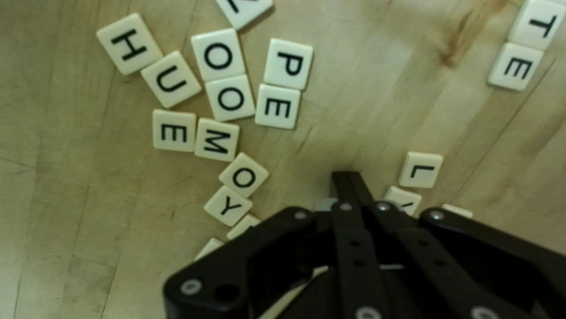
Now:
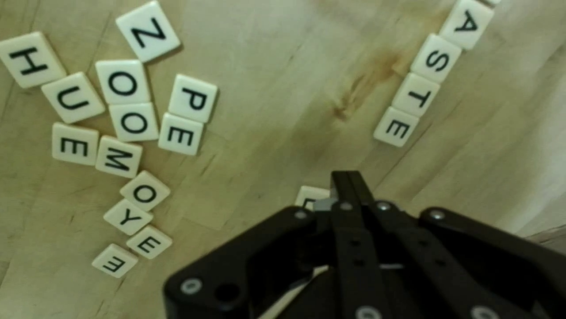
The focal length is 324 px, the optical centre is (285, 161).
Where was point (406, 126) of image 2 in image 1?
[528, 64]
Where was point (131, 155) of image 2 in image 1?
[228, 135]
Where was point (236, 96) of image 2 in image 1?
[332, 55]
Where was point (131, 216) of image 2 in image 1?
[231, 204]
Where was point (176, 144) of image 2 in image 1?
[273, 117]
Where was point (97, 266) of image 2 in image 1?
hidden
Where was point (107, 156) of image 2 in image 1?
[205, 139]
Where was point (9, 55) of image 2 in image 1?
[111, 41]
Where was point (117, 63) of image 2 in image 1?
[212, 34]
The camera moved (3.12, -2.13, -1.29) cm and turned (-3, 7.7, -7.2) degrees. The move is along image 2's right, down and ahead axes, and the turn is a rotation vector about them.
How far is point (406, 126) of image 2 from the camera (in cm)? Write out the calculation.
Same point in image 1: (528, 64)
Lens distortion: small
Corrected for the turn = (528, 64) rotated by (3, -7.7, 7.2) degrees = (479, 81)
Disparity in x = 479 − 406 = 73 px
Pixels from centre = 479 − 285 = 194 px
Depth = (focal length × move right − pixels from centre × move ahead) ÷ disparity = (324 × 3.12 − 194 × (-1.29)) ÷ 73 = (1010.88 − (-250.26)) ÷ 73 = 1261.14 ÷ 73 = 17.3 cm
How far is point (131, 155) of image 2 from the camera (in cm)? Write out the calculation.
Same point in image 1: (228, 135)
Lens distortion: small
Corrected for the turn = (228, 135) rotated by (3, -7.7, 7.2) degrees = (186, 107)
Disparity in x = 186 − 131 = 55 px
Pixels from centre = 186 − 285 = -99 px
Depth = (focal length × move right − pixels from centre × move ahead) ÷ disparity = (324 × 3.12 − (-99) × (-1.29)) ÷ 55 = (1010.88 − 127.71) ÷ 55 = 883.17 ÷ 55 = 16.1 cm
